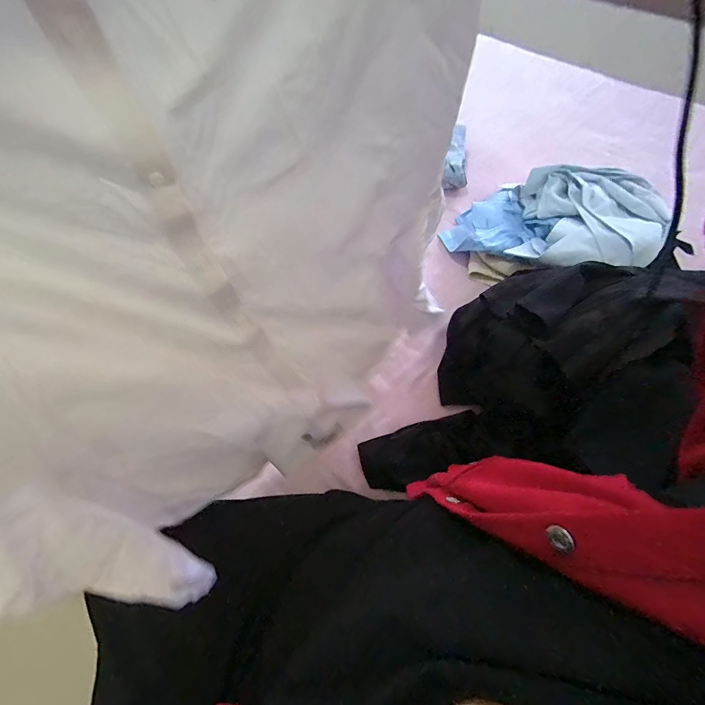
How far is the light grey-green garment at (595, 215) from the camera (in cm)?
71.4
